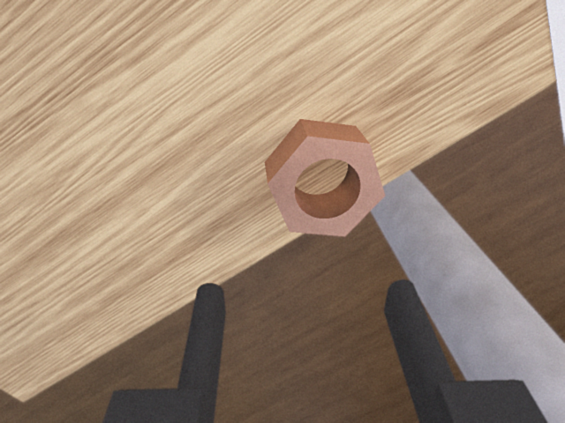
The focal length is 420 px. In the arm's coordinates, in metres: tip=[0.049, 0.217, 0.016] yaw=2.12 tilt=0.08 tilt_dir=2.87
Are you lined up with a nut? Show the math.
Nut: at (334, 203)
Spot straight below the gripper: (289, 220)
Offset right in the picture ≈ 0.019 m
Offset up in the picture ≈ 0.001 m
Picture right, in the arm's axes = (cos(yaw), sin(yaw)) = (cos(2.12), sin(2.12)) = (-0.522, 0.853)
Picture up, in the arm's axes = (-sin(yaw), cos(yaw)) = (-0.853, -0.522)
Move = offset right · picture right + offset up · picture up = 0.019 · (-0.522, 0.853) + 0.001 · (-0.853, -0.522) = (-0.011, 0.016) m
New position = tip + move = (0.049, 0.217) + (-0.011, 0.016) = (0.038, 0.233) m
Length of the move = √((-0.011)² + 0.016²) = 0.019 m
Lined up (within 0.02 m)? 0.019 < 0.02, so yes
